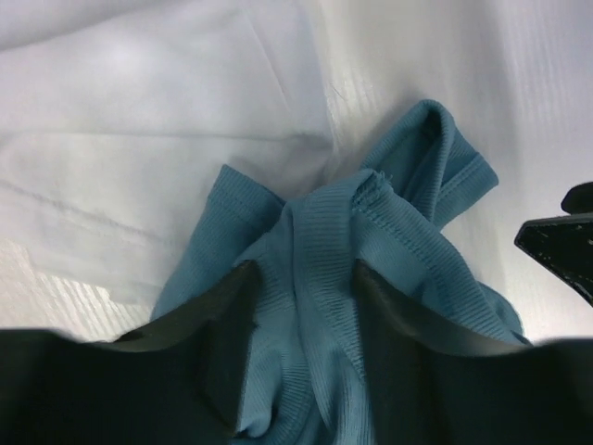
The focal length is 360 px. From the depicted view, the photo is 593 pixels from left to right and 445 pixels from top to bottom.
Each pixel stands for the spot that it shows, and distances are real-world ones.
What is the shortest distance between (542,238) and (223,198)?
0.415ft

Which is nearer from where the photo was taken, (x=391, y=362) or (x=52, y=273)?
(x=391, y=362)

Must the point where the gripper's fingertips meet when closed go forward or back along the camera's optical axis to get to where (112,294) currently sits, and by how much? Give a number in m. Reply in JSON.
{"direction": "forward", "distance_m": 0.024}

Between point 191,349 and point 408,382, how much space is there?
0.04 m

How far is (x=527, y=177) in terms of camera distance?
206 mm

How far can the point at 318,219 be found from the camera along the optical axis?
0.449 feet

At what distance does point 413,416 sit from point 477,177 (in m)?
0.15

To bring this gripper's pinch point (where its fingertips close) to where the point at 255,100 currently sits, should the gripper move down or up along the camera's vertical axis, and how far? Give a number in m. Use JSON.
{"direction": "up", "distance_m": 0.068}

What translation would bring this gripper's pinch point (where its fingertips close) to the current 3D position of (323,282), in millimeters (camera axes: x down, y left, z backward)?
(3, -8, 11)

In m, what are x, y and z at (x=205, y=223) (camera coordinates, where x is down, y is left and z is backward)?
(0.000, 0.041, -0.153)

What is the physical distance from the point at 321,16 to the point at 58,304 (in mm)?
183

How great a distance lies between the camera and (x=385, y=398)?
79mm

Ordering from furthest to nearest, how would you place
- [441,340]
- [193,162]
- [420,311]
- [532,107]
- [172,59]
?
[532,107], [193,162], [172,59], [420,311], [441,340]

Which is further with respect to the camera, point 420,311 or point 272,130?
point 272,130

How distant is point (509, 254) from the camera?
0.22 m

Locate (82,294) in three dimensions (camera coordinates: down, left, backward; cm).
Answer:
(3.4, 10.5, -17.2)

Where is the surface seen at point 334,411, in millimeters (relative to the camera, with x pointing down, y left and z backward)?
(82, -14, -156)

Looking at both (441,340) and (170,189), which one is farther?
(170,189)

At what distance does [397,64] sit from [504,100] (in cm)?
6.5

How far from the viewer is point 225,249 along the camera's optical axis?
0.15 metres

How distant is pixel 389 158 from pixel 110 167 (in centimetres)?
12.9

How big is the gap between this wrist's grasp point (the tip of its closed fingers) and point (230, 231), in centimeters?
3.5

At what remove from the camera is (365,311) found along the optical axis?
0.10 meters

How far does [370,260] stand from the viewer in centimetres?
14.8

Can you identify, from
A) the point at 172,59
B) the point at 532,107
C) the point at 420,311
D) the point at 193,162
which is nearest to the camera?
the point at 420,311

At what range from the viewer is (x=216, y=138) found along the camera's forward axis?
0.507 ft

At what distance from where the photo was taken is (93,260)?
6.44 inches
